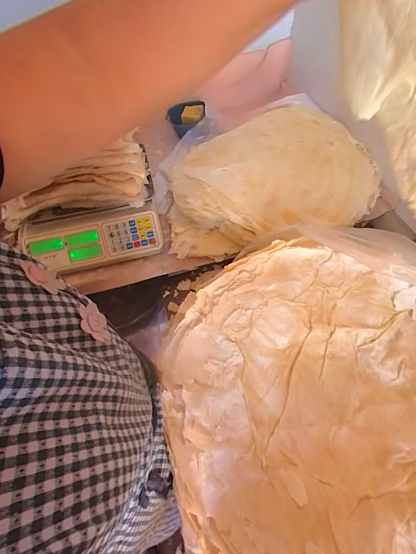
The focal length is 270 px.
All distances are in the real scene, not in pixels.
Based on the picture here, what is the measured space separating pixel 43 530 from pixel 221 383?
1.090 ft

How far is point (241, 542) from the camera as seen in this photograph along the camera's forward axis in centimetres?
34.8

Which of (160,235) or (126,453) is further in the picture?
(160,235)

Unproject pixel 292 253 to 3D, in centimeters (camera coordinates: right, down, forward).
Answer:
(17.3, -4.8, 56.1)

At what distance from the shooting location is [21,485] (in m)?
0.151

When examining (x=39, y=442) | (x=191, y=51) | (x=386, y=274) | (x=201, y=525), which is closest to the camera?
(x=39, y=442)

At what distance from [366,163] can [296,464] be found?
2.355 ft

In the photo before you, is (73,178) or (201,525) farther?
(73,178)

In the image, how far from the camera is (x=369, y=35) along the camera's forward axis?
254mm

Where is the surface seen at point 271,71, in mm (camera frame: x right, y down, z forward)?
(227, -740, 983)

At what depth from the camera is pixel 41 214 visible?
0.636m

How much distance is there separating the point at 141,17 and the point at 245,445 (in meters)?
0.513

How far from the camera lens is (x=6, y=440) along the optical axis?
154 mm

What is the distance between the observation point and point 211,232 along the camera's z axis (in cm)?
68.1

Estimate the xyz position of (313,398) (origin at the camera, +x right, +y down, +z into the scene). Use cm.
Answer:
(18.1, 20.8, 47.0)

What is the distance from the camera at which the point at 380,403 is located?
459mm

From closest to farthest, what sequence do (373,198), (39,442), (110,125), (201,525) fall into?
(39,442)
(110,125)
(201,525)
(373,198)

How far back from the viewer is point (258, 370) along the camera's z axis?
479 mm

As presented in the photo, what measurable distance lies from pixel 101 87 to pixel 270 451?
1.646 feet

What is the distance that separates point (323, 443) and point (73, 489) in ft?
1.308

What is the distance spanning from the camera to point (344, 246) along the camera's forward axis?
0.527 meters

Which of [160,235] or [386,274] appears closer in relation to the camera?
[386,274]

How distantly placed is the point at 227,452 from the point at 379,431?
242mm
